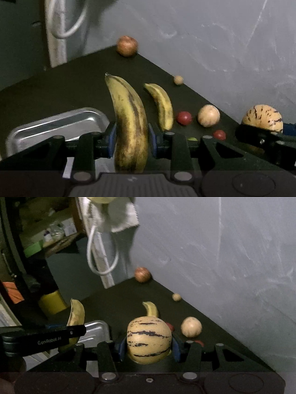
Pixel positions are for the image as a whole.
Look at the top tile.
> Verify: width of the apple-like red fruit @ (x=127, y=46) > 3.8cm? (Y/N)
Y
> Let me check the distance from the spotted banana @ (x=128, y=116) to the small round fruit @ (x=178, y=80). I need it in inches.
approx. 13.6in
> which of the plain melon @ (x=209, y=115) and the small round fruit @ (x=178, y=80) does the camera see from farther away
the small round fruit
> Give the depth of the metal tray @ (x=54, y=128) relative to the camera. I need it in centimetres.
approx. 30.7cm
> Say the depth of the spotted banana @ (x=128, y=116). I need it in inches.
approx. 5.8in
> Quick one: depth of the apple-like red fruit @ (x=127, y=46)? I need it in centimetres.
approx. 50.4cm
